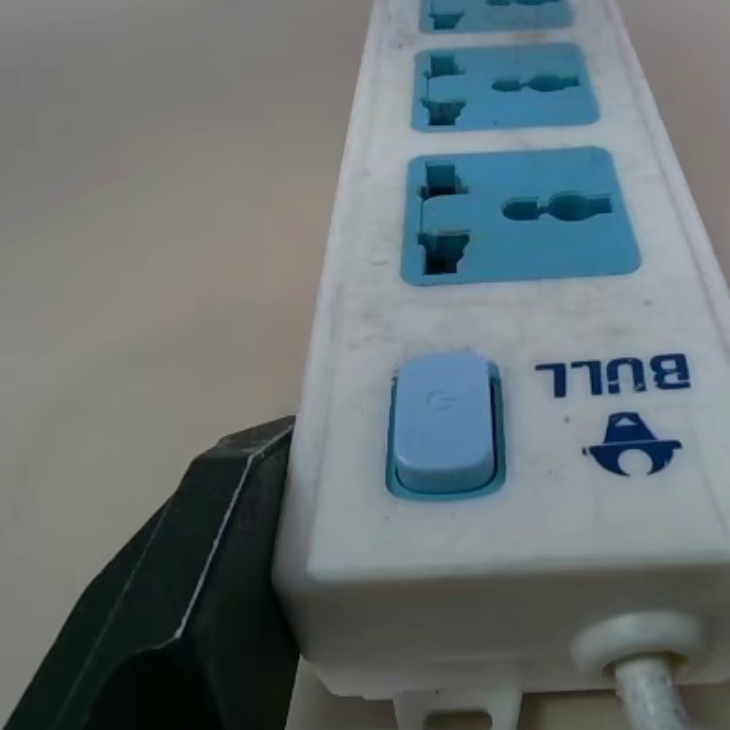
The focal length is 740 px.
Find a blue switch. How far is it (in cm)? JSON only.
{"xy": [440, 435], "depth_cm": 7.6}
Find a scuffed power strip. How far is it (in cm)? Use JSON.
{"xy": [545, 495], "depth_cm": 7.4}
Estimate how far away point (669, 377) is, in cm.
8.3
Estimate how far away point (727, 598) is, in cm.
7.2
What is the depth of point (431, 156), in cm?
11.8
